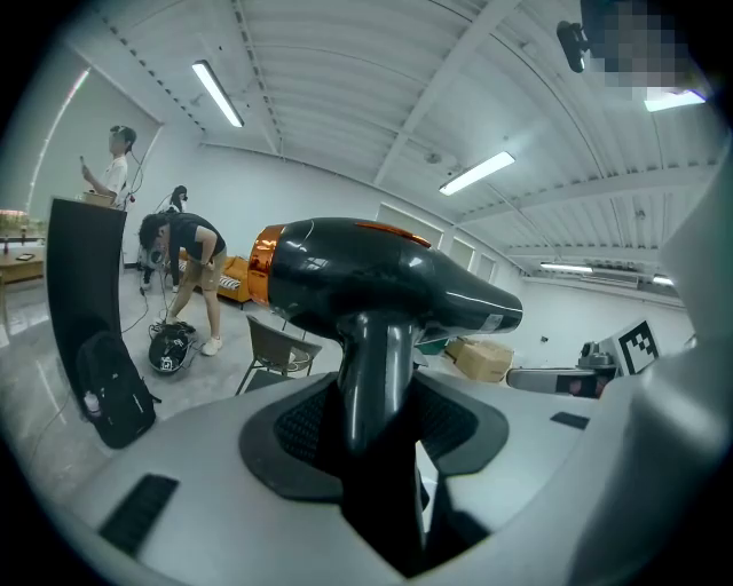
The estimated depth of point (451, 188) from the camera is 200.4 cm.
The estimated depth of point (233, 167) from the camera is 234.1 cm.
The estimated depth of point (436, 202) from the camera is 307.4 cm.
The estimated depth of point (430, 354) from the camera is 318.9 cm.
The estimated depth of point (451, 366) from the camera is 286.2 cm.
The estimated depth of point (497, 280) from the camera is 399.3 cm.
